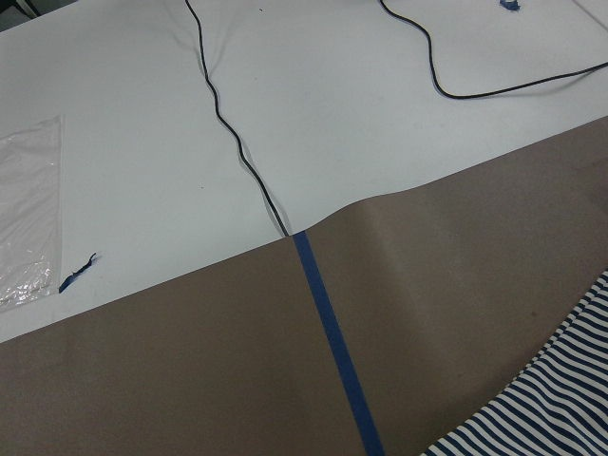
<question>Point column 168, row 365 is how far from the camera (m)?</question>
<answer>~0.307 meters</answer>
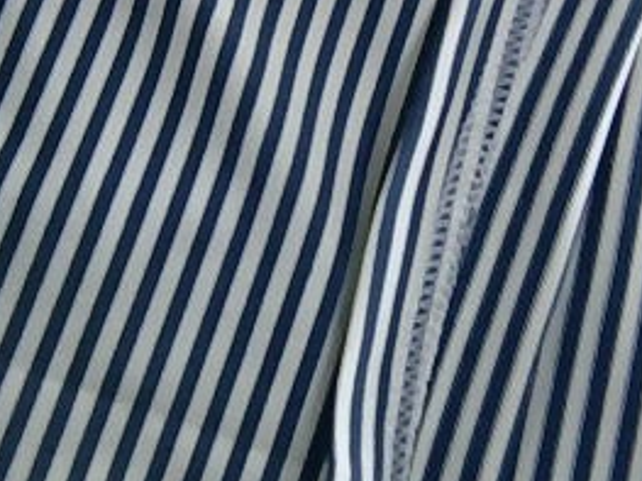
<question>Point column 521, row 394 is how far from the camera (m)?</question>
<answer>~0.201 meters</answer>
